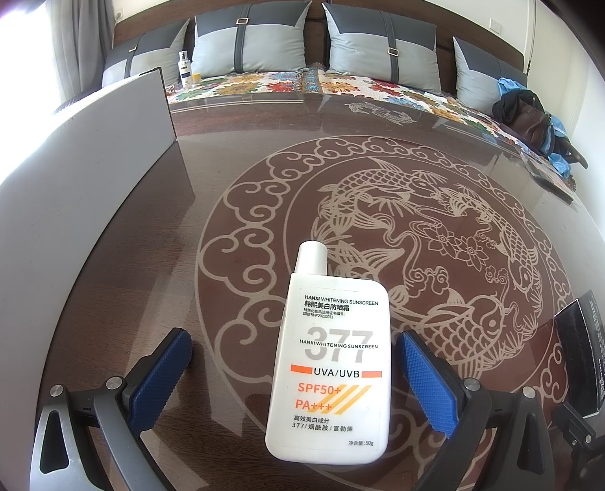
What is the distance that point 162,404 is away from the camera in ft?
0.223

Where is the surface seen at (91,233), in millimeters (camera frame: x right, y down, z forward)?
(-167, -13, 138)

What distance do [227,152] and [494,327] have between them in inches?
10.69

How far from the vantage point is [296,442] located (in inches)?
2.44

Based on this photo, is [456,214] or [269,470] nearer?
[269,470]

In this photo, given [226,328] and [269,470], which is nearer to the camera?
[269,470]

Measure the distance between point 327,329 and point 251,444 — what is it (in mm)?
64

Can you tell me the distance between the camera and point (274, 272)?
0.137 metres

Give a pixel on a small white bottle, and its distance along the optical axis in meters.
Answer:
(184, 68), 0.683 meters

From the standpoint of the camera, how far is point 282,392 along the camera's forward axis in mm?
75

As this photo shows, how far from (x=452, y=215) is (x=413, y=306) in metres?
0.105

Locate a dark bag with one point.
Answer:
(527,116)

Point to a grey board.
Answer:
[82,179]

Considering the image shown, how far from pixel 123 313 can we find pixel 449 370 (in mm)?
169

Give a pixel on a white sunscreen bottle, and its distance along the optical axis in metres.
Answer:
(330,355), 0.085 metres

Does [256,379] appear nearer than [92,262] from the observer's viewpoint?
Yes

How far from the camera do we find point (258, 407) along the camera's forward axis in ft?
0.294

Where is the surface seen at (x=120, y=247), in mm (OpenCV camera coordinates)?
(-136, -1, 145)

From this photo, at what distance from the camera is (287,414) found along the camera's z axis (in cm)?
7.0

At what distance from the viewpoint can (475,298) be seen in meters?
0.128

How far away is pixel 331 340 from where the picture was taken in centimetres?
9.0
